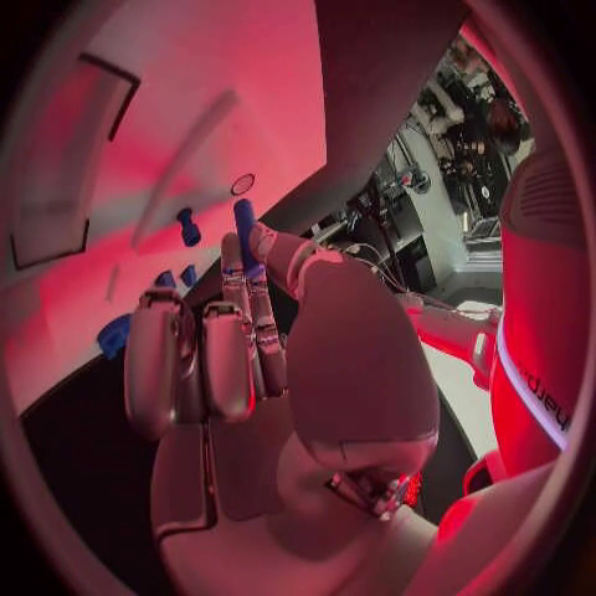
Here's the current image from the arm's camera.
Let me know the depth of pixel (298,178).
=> approx. 18.6 centimeters
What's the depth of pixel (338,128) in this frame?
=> approx. 13.2 centimeters
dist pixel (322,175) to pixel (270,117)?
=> approx. 16.6 centimeters
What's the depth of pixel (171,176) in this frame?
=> approx. 6.9 centimeters
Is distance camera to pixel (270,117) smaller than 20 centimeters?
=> yep
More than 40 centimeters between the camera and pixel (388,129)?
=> nope
